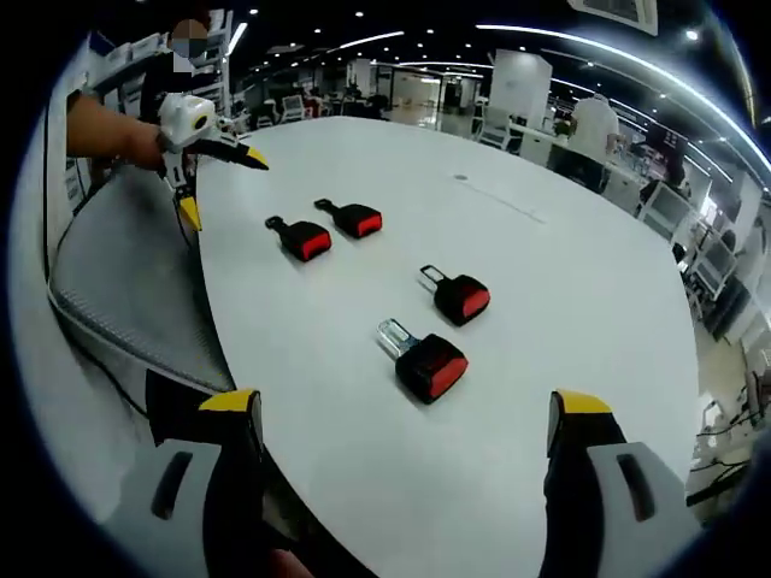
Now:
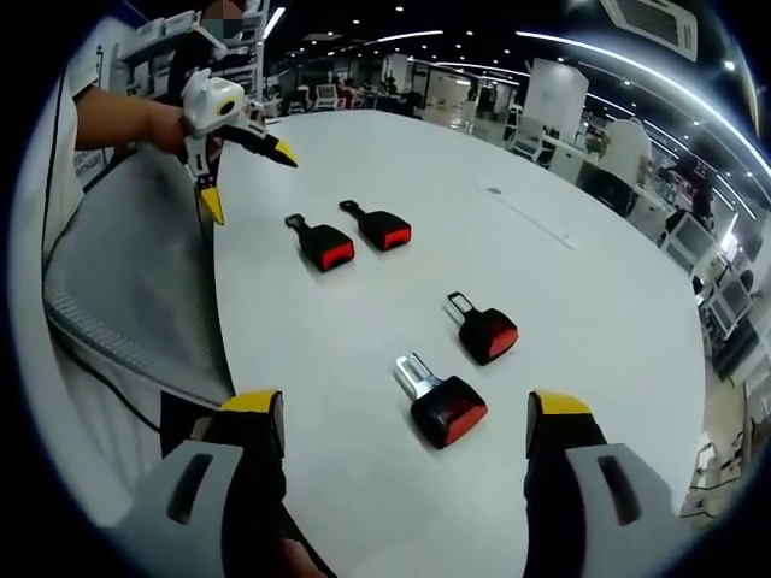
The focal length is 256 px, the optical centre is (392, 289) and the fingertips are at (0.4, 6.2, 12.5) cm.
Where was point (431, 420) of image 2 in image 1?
[415, 376]
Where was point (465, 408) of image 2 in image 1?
[446, 361]
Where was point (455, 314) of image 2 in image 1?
[429, 284]
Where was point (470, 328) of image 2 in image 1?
[443, 294]
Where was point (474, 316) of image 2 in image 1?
[445, 283]
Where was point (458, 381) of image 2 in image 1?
[436, 338]
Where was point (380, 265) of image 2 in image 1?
[356, 251]
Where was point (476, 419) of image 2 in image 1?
[458, 373]
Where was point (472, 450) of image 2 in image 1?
[458, 402]
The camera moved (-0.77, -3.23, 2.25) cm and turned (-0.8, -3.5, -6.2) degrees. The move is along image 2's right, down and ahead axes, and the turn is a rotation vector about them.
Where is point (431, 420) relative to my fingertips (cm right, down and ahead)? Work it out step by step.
In image 1: (415, 376)
Lens distortion: too large to triangulate
Depth: about 17.8 cm
Right of the camera: about 3.0 cm
Down from the camera: about 10.1 cm
From the fingertips = (right, down, depth) - fingertips = (3.0, 10.1, 17.8) - (0.4, 6.2, 12.5) = (2.6, 3.9, 5.3) cm
Between the fingers? no
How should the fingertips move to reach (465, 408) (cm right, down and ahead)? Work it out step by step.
In image 1: (446, 361)
Lens distortion: too large to triangulate
Depth: about 18.1 cm
Right of the camera: about 5.8 cm
Down from the camera: about 9.5 cm
From the fingertips = (right, down, depth) - fingertips = (5.8, 9.5, 18.1) - (0.4, 6.2, 12.5) = (5.4, 3.3, 5.6) cm
Between the fingers? no
